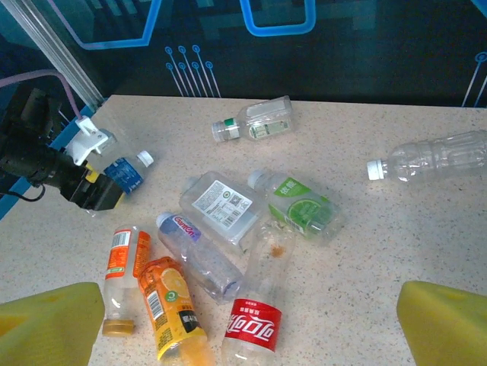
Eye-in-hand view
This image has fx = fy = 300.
The forward offset of the white cap located at (x=374, y=167) from the gripper's fingertips along the approach axis is 35.5 centimeters.
The remaining forward travel before the fingers are even with the bottle located at (x=459, y=154) is 31.1 centimeters.
From the hand's current position, the white cap located at (x=374, y=167) is to the right.
To grasp the bottle located at (x=459, y=154), the jaws have to slide right.
